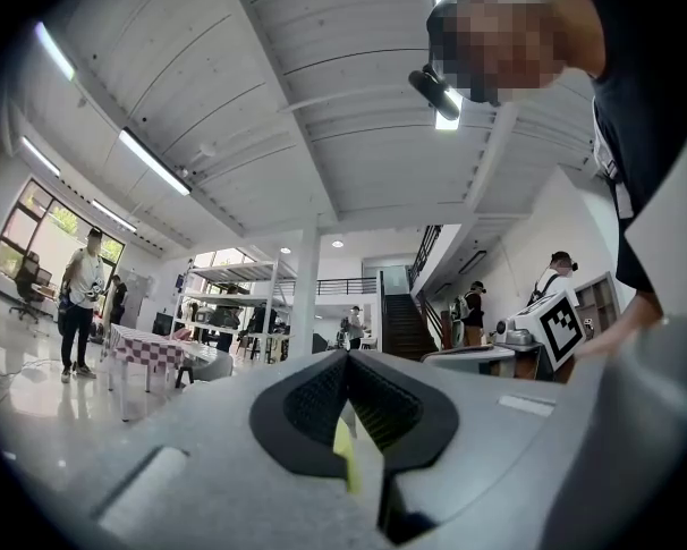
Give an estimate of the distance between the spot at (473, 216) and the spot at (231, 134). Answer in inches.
135.4 in
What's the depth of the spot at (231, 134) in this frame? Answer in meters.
1.321 m
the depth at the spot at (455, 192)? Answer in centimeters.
212.3 cm
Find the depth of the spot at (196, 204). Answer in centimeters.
214.9 cm
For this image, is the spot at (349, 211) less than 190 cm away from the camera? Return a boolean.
false
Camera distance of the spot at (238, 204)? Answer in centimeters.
251.4 cm
